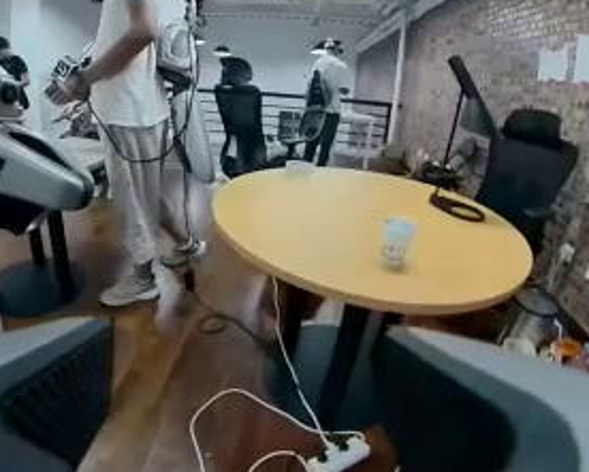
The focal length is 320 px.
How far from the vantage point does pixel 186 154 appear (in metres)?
1.462

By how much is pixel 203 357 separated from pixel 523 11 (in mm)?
3097

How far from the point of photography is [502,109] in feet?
7.653

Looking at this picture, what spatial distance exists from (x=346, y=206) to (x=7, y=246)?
6.960ft

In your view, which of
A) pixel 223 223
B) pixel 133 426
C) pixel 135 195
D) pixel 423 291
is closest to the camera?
pixel 423 291

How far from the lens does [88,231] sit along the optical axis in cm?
204.2

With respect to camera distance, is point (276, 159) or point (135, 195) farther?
point (276, 159)

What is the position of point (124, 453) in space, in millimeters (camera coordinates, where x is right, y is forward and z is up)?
(-519, 904, -736)

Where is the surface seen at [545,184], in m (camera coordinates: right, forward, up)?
(1.241, 1.402, 0.199)

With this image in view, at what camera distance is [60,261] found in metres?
1.448

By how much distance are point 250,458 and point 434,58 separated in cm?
433.7

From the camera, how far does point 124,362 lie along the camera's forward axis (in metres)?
1.220

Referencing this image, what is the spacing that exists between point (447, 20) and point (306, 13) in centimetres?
214.4

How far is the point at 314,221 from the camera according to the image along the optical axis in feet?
2.925

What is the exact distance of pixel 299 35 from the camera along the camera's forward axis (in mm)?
4320

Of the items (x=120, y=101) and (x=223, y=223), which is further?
(x=120, y=101)

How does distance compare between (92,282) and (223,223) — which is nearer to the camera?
(223,223)

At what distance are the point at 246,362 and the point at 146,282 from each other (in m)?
0.654

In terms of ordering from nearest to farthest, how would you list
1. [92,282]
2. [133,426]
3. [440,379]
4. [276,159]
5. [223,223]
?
[440,379] → [223,223] → [133,426] → [92,282] → [276,159]

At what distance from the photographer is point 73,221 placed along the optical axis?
2.130 m

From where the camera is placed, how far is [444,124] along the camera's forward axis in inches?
133.93

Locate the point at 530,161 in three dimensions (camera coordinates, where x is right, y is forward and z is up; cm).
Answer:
(121.0, 145.5, 32.8)

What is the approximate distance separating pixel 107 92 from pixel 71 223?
1.494 metres
